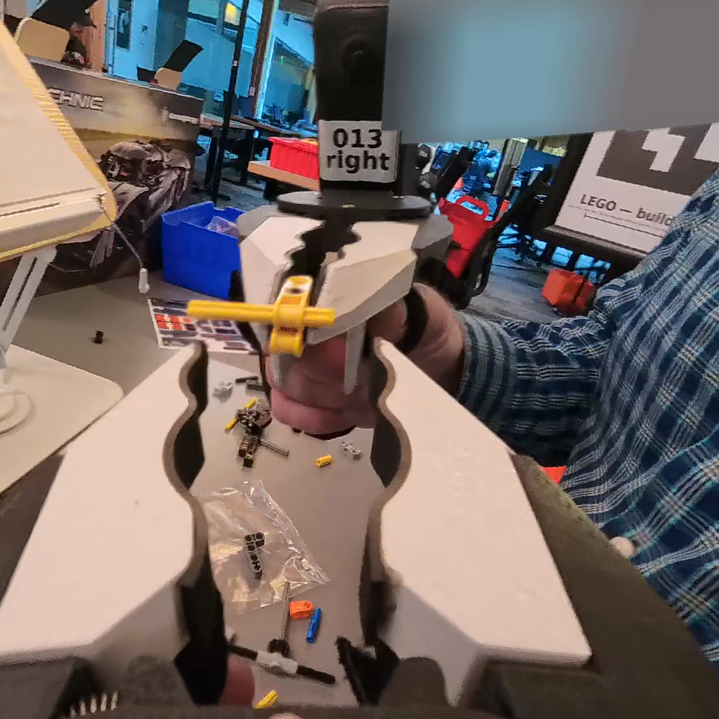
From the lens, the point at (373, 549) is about 73 millimeters away.
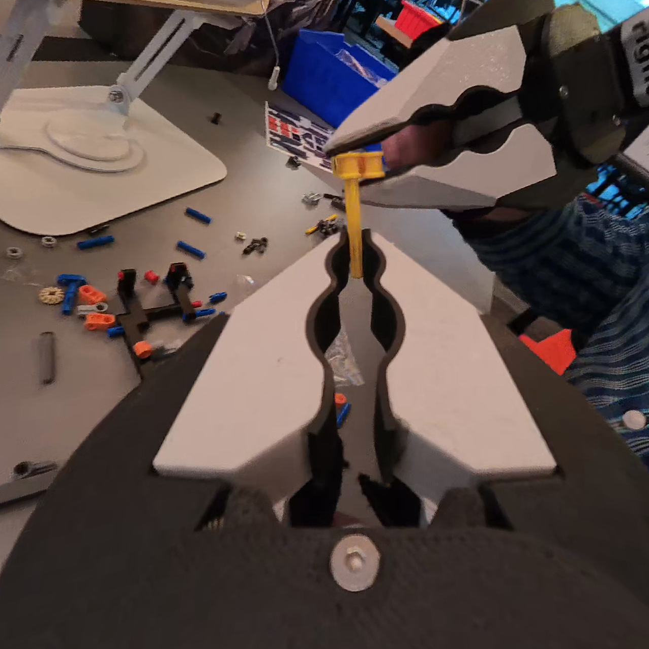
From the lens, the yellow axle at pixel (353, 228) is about 133 millimeters away.
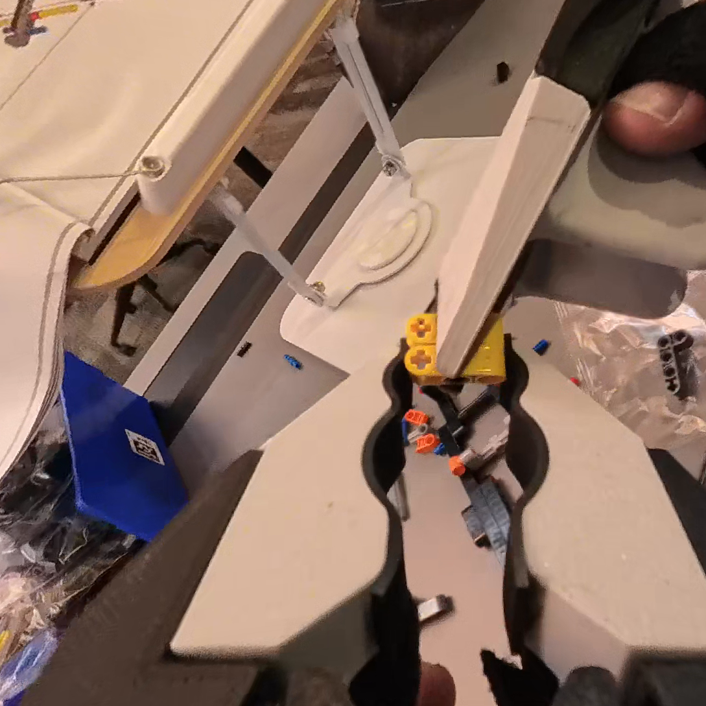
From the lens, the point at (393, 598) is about 70 millimeters away.
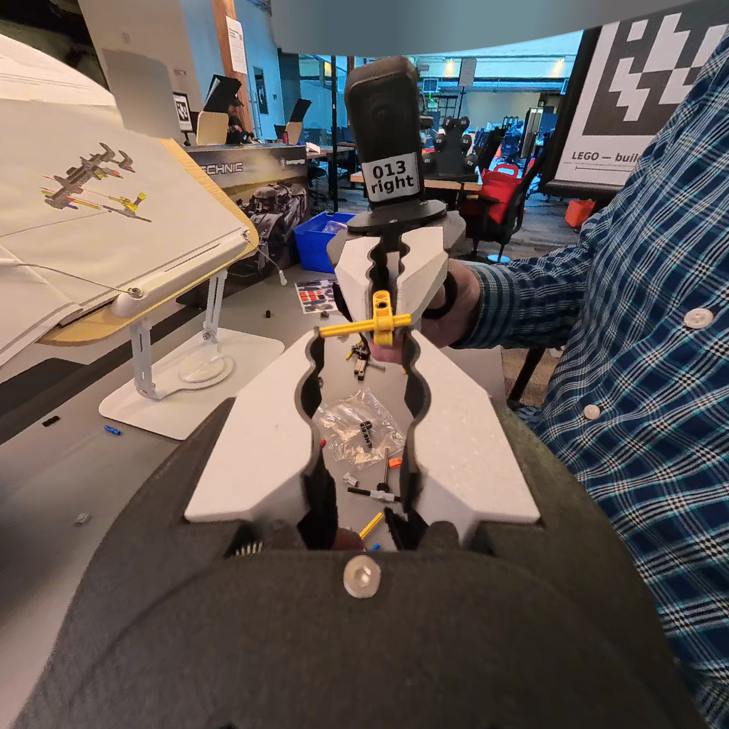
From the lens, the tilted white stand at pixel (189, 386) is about 425 millimeters away.
